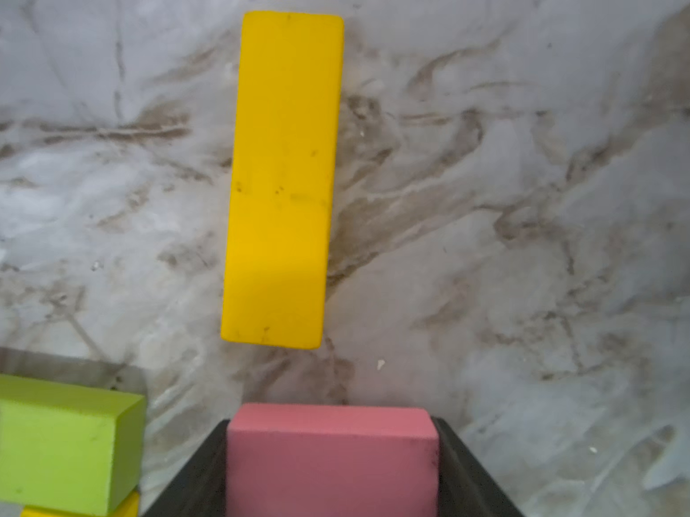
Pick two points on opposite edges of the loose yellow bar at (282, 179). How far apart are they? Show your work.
True size ≈ 3.0 cm
Endpoints: (231, 176), (333, 183)
Apparent size = √((333 - 231)² + (183 - 176)²) = 102 px
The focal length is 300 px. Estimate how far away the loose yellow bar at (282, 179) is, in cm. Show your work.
Distance from the camera = focal length × true size / apparent size = 300 × 3.0 / 102 = 8.8 cm
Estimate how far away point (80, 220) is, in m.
0.104
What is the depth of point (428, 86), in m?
0.099
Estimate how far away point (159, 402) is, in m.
0.105
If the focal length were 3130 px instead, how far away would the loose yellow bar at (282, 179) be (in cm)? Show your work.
Distance from the camera = focal length × true size / apparent size = 3130 × 3.0 / 102 = 92.1 cm
